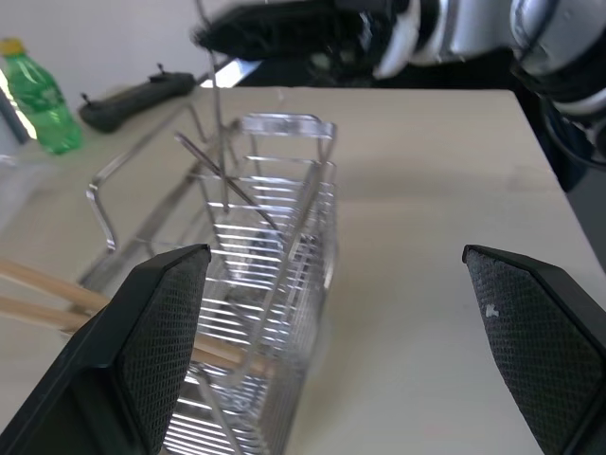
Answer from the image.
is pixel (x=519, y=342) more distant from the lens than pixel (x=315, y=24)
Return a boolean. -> False
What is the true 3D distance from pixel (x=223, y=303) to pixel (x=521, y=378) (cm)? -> 25.1
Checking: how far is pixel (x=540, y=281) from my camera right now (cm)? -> 7.3
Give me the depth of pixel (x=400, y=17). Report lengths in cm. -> 19.8
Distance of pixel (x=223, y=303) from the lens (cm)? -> 30.2
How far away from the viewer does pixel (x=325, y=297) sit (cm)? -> 32.2
